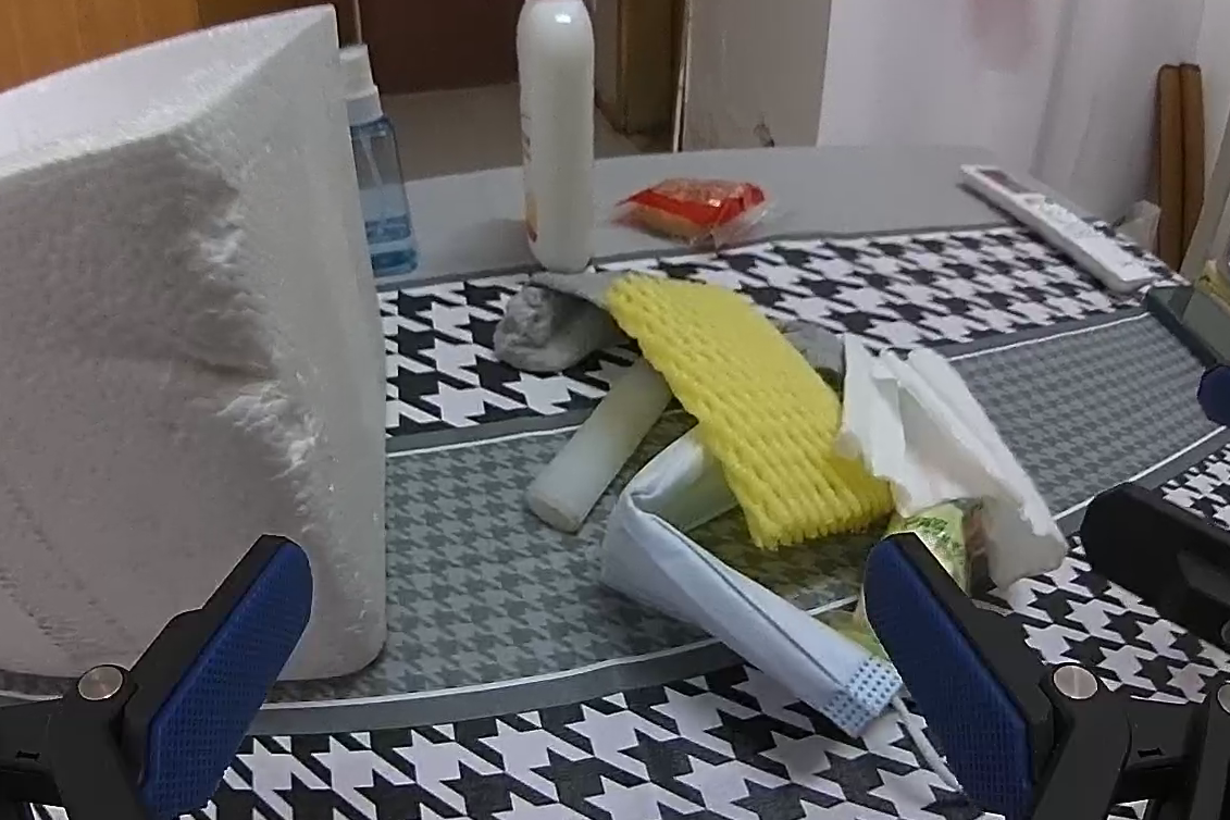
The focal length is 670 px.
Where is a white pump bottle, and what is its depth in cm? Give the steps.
Position in the image: (557, 88)
Edge pixels: (520, 86), (593, 81)
Size in pixels = √((593 - 520)² + (86 - 81)²) = 73 px
Real size ≈ 3.6 cm
Depth = focal length × real size / size in pixels = 670 × 3.6 / 73 = 33.0 cm
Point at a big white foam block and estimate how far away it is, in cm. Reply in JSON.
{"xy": [82, 349], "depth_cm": 9.8}
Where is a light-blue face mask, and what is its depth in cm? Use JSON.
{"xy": [734, 599], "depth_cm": 15.3}
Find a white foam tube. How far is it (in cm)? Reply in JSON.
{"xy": [604, 447], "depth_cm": 24.4}
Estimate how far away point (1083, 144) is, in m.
1.516
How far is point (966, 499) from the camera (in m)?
0.173
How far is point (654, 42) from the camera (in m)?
2.644
